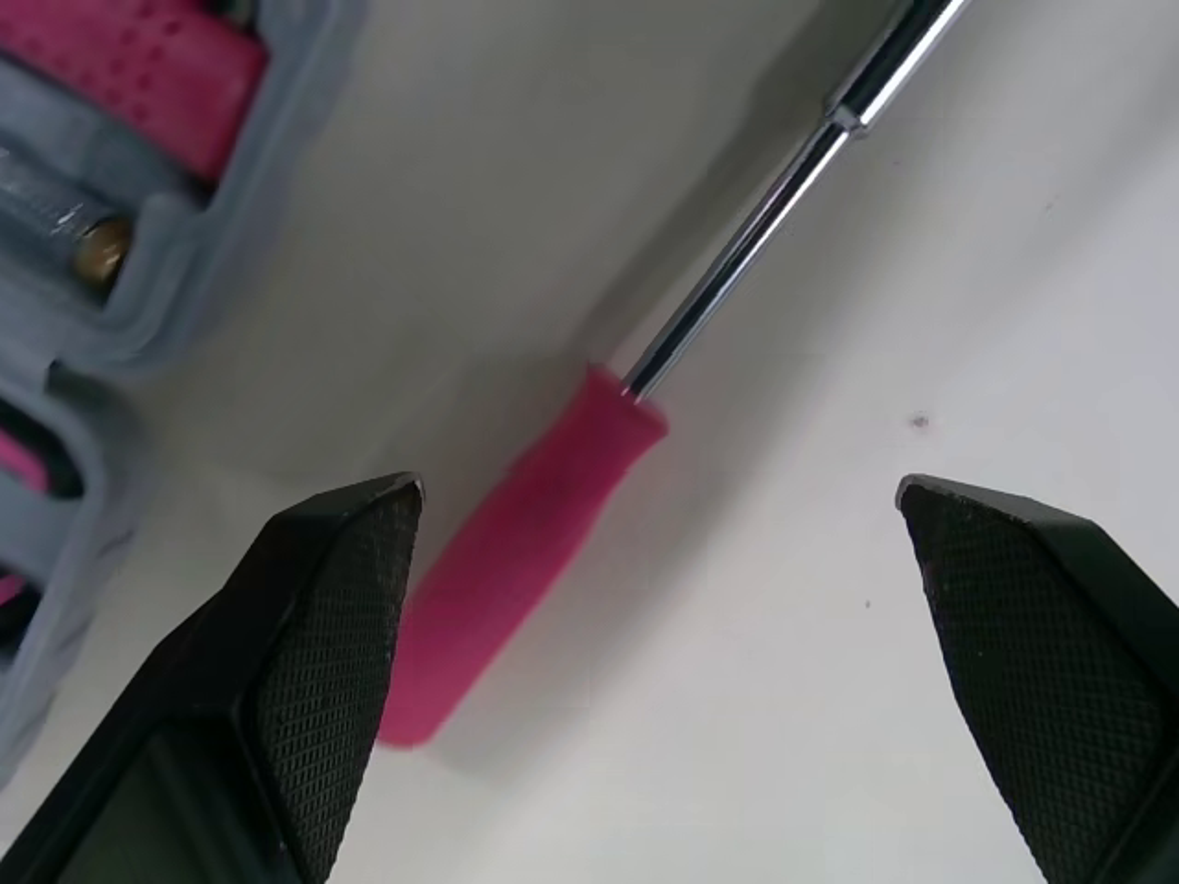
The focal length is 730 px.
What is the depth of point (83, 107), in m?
0.114
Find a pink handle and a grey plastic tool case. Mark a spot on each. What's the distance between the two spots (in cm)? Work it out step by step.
Pink handle: pixel (525, 533), depth ≈ 12.7 cm
Grey plastic tool case: pixel (198, 240), depth ≈ 11.0 cm
Difference across the image ≈ 6.7 cm
Depth difference = 12.7 - 11.0 = 1.7 cm
Straight-line distance = sqrt(difference across the image^2 + depth difference^2) = sqrt(6.7^2 + 1.7^2) = 6.9 cm
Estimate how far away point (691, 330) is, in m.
0.126
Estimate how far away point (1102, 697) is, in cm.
6.3
